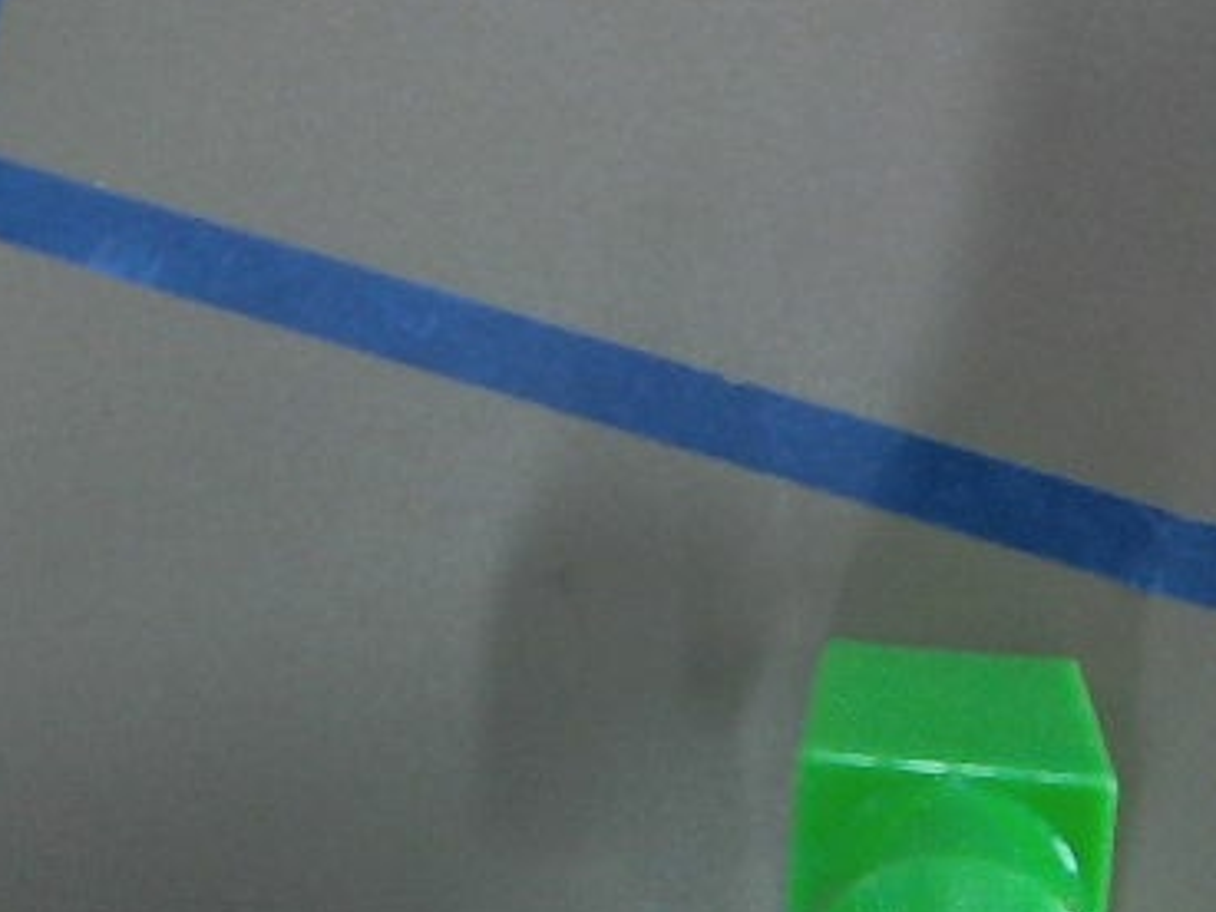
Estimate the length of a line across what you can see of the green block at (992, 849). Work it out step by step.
True span ≈ 3.1 cm
Endpoints: (793, 837), (1112, 857)
Span in pixels = sqrt((1112 - 793)^2 + (857 - 837)^2) = 320 px
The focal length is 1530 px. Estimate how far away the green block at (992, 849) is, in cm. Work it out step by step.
Depth = focal length * true span / span in pixels = 1530 * 3.1 / 320 = 14.8 cm
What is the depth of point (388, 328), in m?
0.188
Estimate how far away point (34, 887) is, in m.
0.193
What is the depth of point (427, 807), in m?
0.190
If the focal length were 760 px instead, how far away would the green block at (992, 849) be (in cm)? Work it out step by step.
Depth = focal length * true span / span in pixels = 760 * 3.1 / 320 = 7.4 cm
